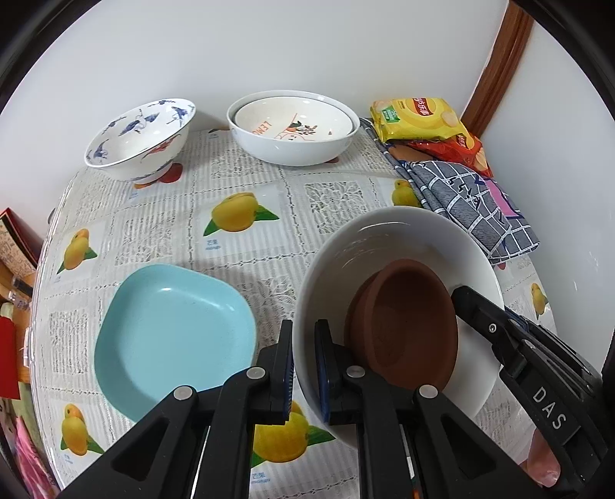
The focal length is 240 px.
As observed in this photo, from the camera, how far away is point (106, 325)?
0.502 ft

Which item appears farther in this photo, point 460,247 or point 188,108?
point 188,108

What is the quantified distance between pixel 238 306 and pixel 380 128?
1.248 feet

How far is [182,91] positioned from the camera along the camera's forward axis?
0.924 ft

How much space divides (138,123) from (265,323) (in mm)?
389

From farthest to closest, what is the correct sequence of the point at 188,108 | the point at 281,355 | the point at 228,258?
the point at 188,108 → the point at 228,258 → the point at 281,355

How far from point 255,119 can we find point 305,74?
0.134 meters

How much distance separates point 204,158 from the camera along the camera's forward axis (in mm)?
316

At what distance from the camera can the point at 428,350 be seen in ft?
0.364

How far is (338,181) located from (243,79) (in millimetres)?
256

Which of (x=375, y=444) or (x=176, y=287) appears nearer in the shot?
(x=375, y=444)

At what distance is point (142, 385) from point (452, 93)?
0.798 meters

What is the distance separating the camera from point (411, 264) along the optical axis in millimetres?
112

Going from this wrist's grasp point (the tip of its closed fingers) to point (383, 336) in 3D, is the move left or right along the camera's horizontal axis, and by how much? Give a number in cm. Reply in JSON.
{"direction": "right", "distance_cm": 4.2}

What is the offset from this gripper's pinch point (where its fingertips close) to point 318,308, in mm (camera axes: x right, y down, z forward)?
(7, -16, -21)

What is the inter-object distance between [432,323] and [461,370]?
0.130ft

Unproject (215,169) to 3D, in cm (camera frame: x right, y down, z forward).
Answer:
(-12.7, -14.0, 30.3)

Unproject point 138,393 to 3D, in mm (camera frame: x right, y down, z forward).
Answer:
(-147, 113, 150)

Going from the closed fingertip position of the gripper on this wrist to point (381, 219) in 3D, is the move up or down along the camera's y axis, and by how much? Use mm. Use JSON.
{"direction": "up", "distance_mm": 58}

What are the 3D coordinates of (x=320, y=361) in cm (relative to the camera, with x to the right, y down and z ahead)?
(0.7, 3.6, 8.6)

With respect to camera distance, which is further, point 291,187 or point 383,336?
point 291,187

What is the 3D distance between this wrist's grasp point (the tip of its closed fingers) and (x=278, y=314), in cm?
9.4

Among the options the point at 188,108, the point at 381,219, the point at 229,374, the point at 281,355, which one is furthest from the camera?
the point at 188,108

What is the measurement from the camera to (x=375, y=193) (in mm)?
314

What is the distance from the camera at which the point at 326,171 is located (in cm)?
32.6

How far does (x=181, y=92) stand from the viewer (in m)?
0.281

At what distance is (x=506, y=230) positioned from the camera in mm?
296
